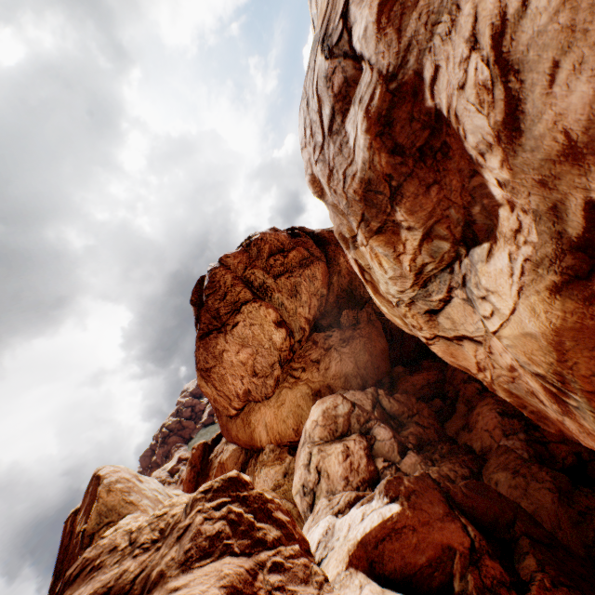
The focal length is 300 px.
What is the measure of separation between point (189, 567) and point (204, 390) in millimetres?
22277

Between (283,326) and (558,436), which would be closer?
(558,436)

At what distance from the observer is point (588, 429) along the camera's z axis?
24.2ft

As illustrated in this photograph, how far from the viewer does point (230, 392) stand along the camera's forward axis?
32750mm

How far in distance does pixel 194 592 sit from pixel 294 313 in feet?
78.1

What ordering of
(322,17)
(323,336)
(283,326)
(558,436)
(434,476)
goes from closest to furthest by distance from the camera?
(322,17) < (434,476) < (558,436) < (283,326) < (323,336)

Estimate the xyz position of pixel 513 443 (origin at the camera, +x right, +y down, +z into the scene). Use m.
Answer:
(16.10, 10.91, 22.16)

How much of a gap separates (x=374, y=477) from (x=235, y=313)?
19.4 metres

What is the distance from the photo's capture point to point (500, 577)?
448 inches

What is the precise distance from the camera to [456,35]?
6.18m

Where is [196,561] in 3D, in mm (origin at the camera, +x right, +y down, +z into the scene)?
(-4339, 11337, 12797)

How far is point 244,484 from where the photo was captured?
17.0 m

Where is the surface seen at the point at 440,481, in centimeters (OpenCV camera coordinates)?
(759, 976, 1581)

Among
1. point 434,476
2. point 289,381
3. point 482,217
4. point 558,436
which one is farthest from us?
point 289,381

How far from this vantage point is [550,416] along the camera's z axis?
31.5ft

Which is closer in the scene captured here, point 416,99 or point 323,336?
point 416,99

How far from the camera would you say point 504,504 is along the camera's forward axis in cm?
1595

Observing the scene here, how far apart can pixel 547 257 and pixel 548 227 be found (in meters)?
0.64

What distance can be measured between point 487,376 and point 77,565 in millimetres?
21741

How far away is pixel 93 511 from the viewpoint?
25703 mm

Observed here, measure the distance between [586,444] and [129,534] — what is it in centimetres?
2053

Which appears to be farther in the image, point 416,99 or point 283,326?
point 283,326

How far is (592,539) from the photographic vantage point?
1513 cm
